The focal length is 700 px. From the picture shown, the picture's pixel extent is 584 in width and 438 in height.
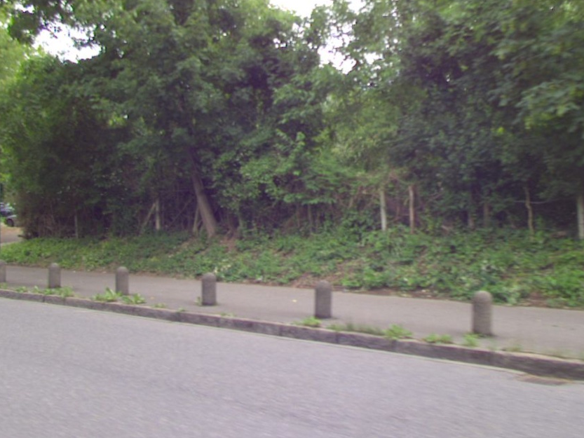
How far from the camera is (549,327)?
9.27 metres

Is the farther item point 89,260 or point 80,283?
point 89,260

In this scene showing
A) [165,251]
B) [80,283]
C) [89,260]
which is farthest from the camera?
[89,260]

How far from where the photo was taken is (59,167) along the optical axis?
70.9ft

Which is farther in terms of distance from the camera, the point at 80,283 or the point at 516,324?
the point at 80,283

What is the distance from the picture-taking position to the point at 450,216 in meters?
15.1

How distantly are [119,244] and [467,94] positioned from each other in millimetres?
11896

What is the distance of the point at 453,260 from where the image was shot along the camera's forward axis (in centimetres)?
1335

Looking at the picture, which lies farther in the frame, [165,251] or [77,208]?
[77,208]

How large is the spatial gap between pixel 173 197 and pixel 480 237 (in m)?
10.2

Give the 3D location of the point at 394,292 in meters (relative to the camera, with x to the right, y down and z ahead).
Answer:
(1.92, 1.34, 13.15)

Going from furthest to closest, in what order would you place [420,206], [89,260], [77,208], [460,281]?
[77,208] > [89,260] > [420,206] > [460,281]

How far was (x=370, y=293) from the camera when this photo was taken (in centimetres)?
1339

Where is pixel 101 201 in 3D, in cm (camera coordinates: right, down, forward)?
(-616, -55, 2258)

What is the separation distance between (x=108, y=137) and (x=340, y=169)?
9.08 meters

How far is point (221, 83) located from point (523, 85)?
8.13m

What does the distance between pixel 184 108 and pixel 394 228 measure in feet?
22.0

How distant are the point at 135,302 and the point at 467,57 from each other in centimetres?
785

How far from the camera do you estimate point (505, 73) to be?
13664mm

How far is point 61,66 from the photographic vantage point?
23.4 meters

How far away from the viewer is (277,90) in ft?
58.1

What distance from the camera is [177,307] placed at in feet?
39.4

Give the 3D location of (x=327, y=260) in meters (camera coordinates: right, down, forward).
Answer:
(0.78, 0.89, 15.46)
